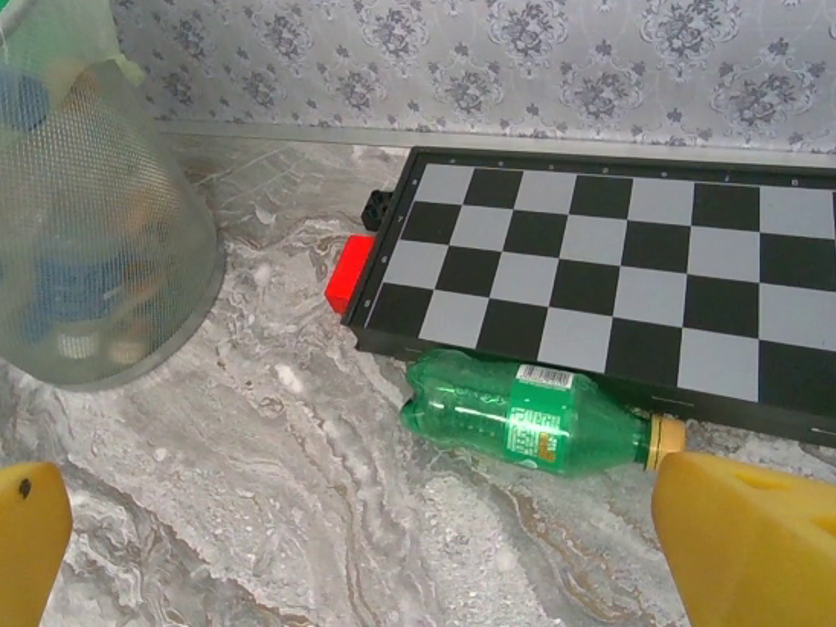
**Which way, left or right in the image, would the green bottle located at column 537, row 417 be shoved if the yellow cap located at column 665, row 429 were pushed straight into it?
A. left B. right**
A

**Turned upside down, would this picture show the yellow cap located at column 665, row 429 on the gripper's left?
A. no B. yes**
B

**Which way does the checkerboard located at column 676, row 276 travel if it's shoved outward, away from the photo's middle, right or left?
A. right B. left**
A

